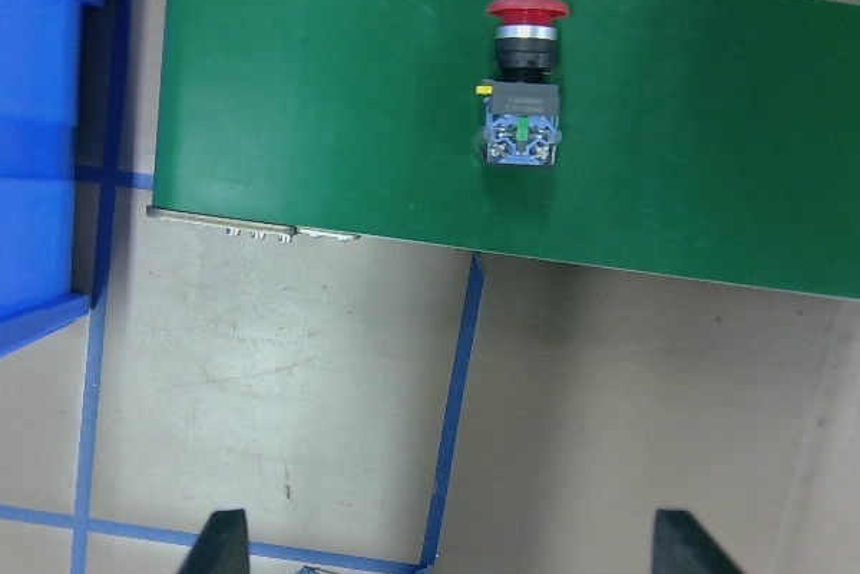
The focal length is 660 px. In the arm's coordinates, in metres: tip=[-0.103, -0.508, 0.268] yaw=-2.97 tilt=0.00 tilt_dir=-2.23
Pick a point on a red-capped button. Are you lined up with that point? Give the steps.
Red-capped button: pixel (518, 9)
Where the gripper would land: (426, 326)
Offset right in the image ≈ 0.046 m
Offset up in the image ≈ 0.172 m
Image right, in the arm's axes = (cos(yaw), sin(yaw)) = (cos(-2.97), sin(-2.97)) = (-0.985, -0.171)
Image up, in the arm's axes = (-sin(yaw), cos(yaw)) = (0.171, -0.985)
Move = offset right * image right + offset up * image up = 0.046 * (-0.985, -0.171) + 0.172 * (0.171, -0.985) = (-0.016, -0.177) m
Goal = tip + move = (-0.103, -0.508) + (-0.016, -0.177) = (-0.119, -0.685) m
Distance to move = sqrt((-0.016)^2 + (-0.177)^2) = 0.178 m
Lined up (within 0.02 m)? 0.178 >= 0.02, so no
